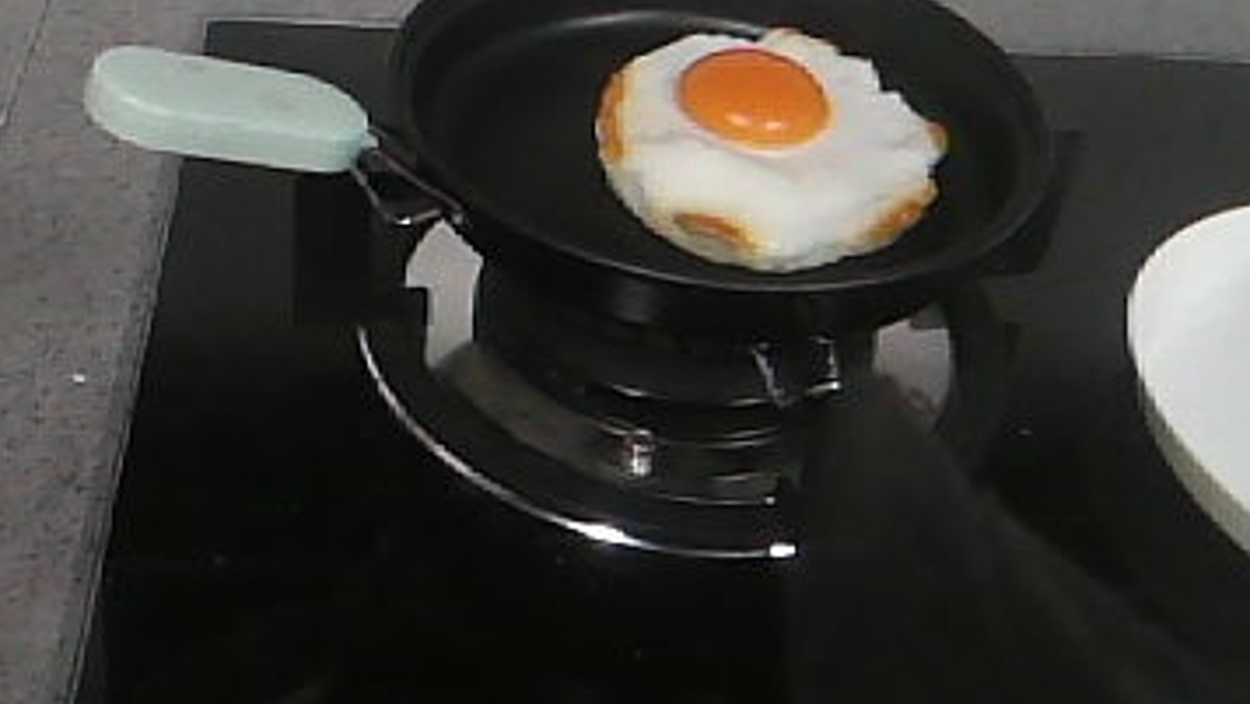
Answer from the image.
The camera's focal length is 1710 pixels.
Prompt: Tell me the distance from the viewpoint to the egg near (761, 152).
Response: 43.7cm or so.

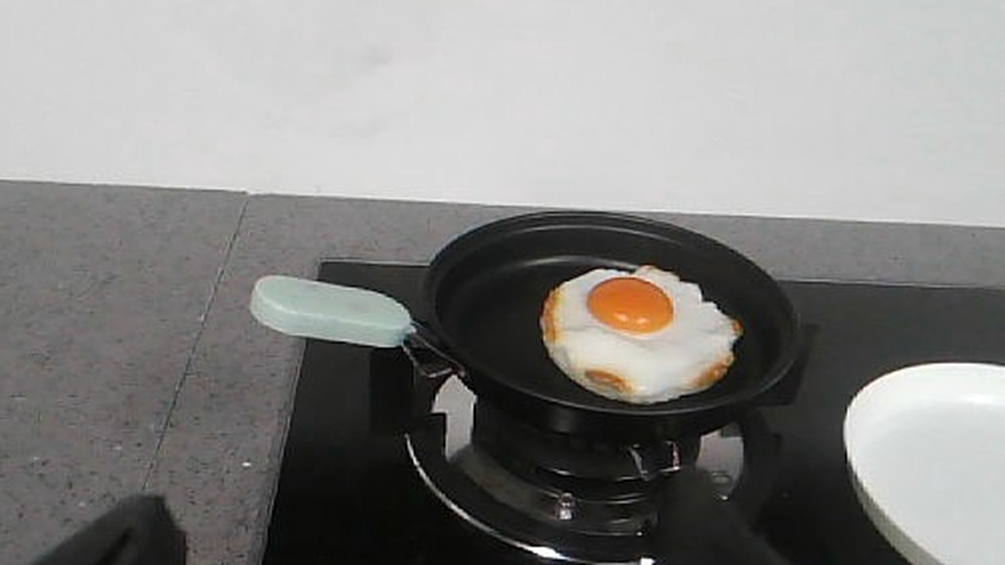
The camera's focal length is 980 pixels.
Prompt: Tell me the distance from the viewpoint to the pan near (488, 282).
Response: 48.1cm or so.

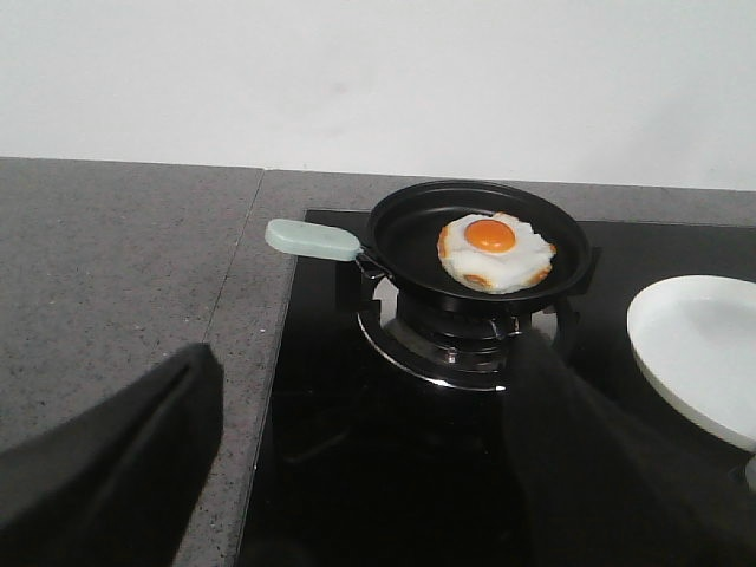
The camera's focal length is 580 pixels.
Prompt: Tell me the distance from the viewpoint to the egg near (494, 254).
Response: 43.7cm or so.

